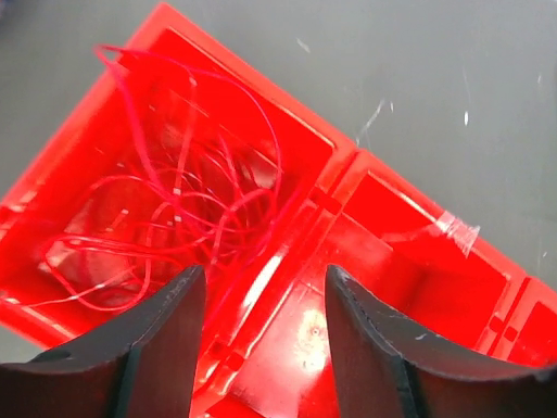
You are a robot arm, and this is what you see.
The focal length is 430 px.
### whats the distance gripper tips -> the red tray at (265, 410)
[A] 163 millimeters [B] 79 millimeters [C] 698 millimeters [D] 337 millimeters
A

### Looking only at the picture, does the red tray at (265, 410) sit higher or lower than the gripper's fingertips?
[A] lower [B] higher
A

